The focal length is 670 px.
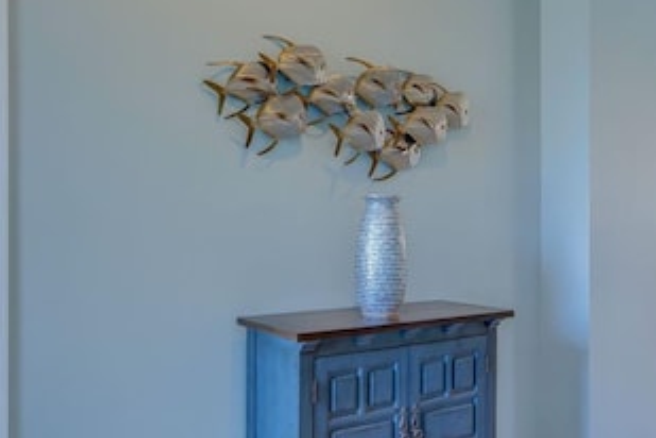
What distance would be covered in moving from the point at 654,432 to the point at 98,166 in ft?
9.13

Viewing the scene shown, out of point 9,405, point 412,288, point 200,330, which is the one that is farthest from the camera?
point 412,288

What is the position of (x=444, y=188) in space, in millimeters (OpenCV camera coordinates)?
(468, -126, 2773)

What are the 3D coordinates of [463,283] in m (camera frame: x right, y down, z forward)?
(0.56, 0.27, 2.85)

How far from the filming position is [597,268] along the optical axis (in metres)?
2.97

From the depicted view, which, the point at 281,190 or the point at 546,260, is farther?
the point at 546,260

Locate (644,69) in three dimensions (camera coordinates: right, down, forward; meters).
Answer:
(1.43, -0.68, 3.17)

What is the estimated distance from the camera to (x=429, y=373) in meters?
2.24

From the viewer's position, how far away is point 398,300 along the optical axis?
2.25 metres

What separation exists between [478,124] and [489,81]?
21 cm

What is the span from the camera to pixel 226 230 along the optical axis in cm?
217

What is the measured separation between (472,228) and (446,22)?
86cm

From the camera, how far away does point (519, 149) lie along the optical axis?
3.05m

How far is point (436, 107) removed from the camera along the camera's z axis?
2.68 meters

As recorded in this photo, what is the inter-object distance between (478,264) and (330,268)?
2.58 ft

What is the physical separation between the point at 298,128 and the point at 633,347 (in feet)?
6.31

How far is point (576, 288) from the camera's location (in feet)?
9.80

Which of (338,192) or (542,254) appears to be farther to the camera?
(542,254)

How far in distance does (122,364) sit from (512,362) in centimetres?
178

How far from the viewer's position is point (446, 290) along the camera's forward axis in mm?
2785

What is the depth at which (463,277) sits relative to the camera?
2847 millimetres

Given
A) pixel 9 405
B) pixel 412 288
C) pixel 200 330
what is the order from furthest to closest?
pixel 412 288, pixel 200 330, pixel 9 405

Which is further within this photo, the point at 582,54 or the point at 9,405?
the point at 582,54
